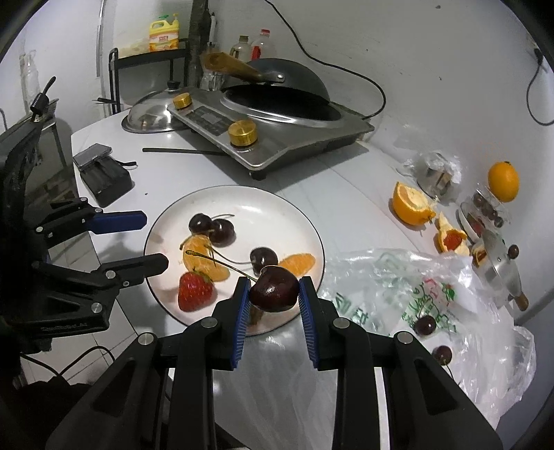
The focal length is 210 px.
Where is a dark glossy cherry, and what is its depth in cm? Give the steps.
Pixel: (262, 257)
Edge pixels: (252, 264), (274, 251)
Apparent size = √((274 - 252)² + (264 - 251)²) = 26 px
Actual size ≈ 2.5 cm
Depth = focal length × actual size / apparent size = 210 × 2.5 / 26 = 20.2 cm
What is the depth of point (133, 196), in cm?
27.4
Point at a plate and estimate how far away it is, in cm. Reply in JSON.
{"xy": [264, 221], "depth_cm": 26.7}
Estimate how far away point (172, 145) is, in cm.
38.8
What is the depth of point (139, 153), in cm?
35.5
